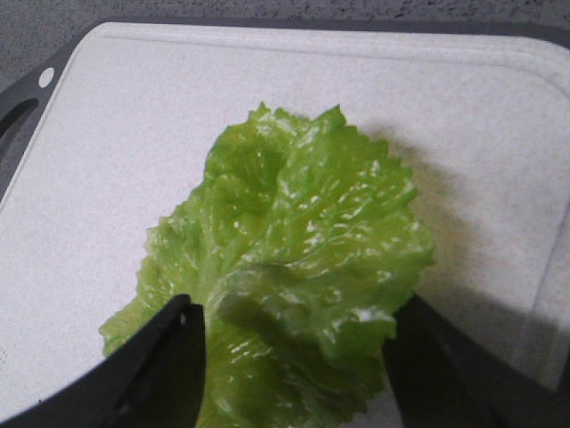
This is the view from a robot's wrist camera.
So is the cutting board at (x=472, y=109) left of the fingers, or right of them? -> Confirmed: right.
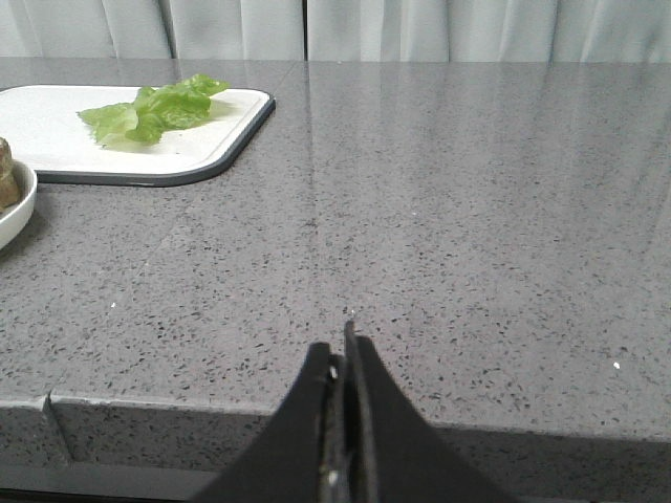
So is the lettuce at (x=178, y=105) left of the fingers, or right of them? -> Confirmed: left.
